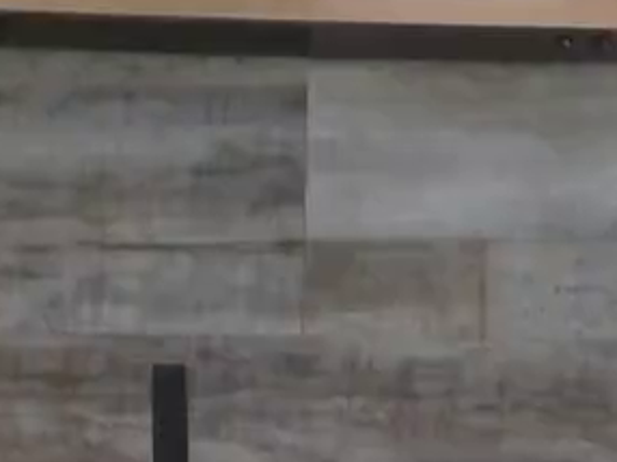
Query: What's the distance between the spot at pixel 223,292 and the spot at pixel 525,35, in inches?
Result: roughly 8.2 in
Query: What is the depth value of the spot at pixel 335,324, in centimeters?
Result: roughly 69.4 cm
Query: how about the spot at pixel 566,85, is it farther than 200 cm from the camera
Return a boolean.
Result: false
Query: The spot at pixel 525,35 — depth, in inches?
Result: roughly 25.6 in
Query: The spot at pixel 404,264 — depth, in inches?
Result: roughly 27.3 in
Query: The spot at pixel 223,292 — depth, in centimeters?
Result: roughly 70.3 cm
